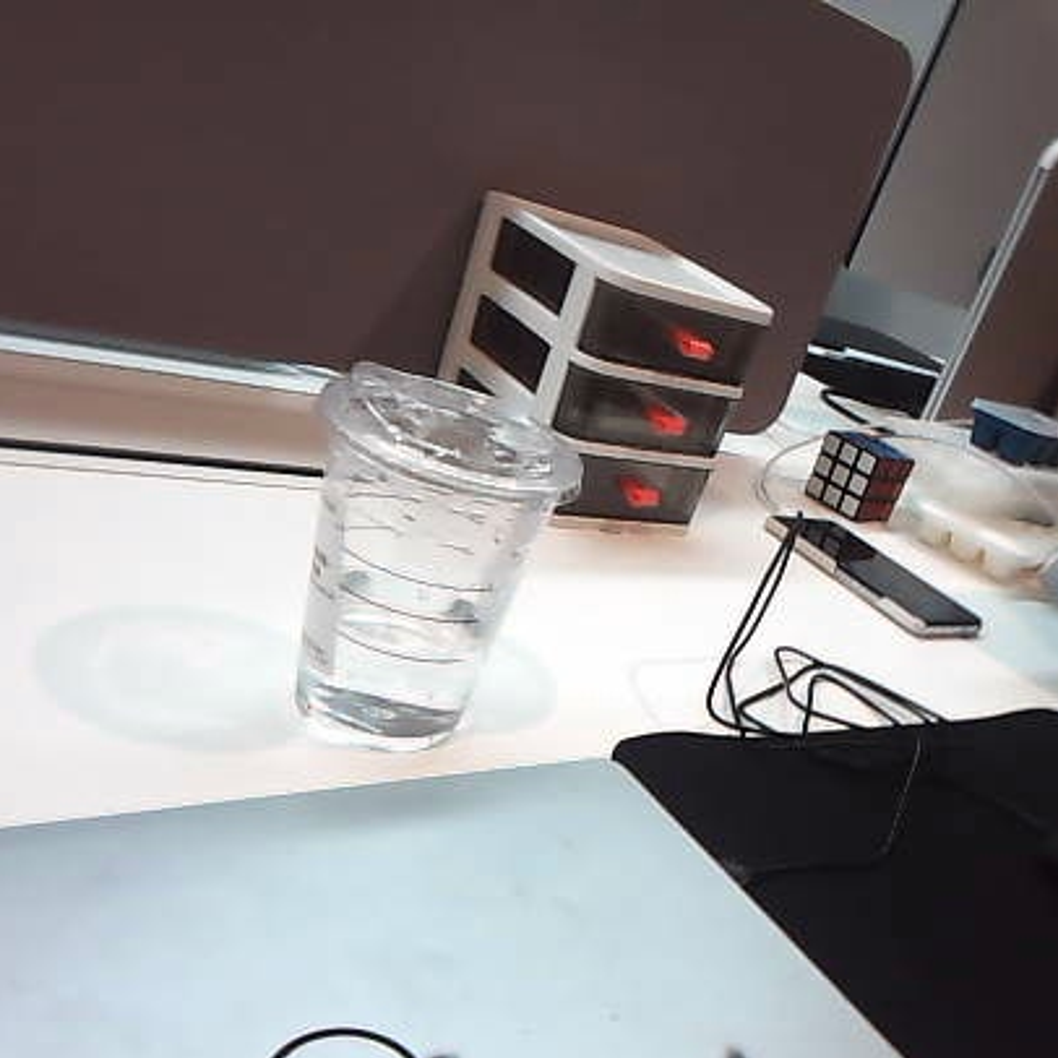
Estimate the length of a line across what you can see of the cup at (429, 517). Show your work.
True size ~ 14.0 cm
Edge pixels: (373, 747), (462, 388)
Size in the image = sqrt((462 - 373)**2 + (747 - 388)**2) = 370 px
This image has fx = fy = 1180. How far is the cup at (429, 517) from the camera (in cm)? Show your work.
Distance = focal length * true size / size in the image = 1180 * 14.0 / 370 = 44.6 cm
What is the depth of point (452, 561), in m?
0.41
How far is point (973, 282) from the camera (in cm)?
147.0
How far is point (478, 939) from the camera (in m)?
0.34
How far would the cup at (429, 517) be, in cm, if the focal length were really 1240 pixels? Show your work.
Distance = focal length * true size / size in the image = 1240 * 14.0 / 370 = 46.9 cm
